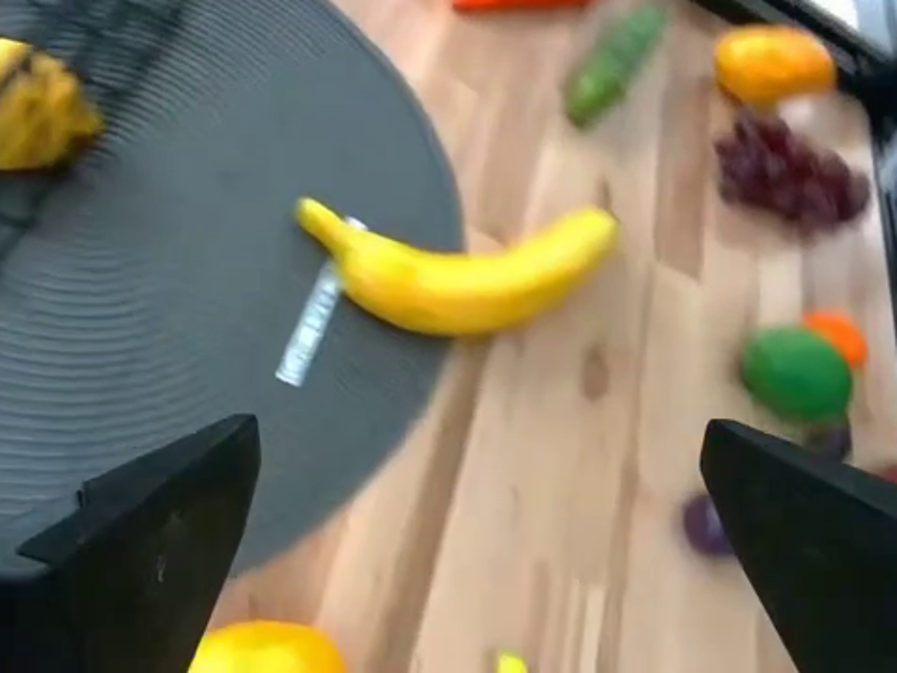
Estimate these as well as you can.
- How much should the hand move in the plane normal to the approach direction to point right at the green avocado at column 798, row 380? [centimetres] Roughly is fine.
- It's 20 cm to the right and 9 cm down.
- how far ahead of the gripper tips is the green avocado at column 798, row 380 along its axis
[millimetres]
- 226 mm ahead.
